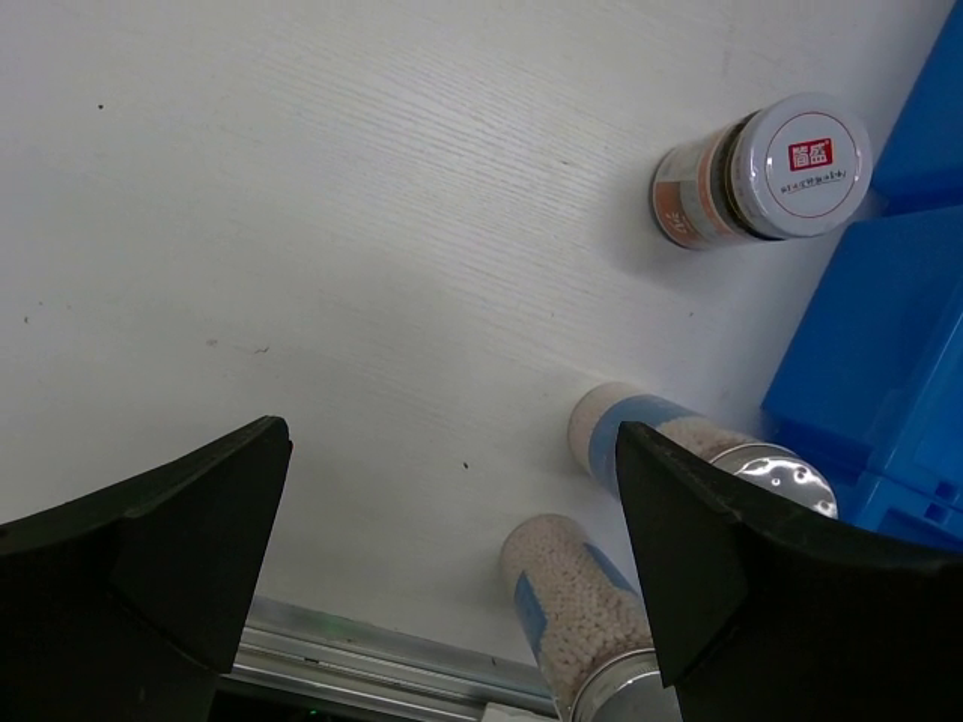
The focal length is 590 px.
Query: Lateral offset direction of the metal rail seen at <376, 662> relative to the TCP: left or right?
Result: left
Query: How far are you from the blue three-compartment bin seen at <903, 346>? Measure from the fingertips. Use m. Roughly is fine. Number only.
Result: 0.25
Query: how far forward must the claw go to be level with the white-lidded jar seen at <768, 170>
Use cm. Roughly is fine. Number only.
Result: 14
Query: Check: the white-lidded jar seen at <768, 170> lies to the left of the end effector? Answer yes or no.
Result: no
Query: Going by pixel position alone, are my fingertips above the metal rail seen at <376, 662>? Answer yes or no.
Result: yes
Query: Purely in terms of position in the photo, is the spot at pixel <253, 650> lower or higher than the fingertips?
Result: lower
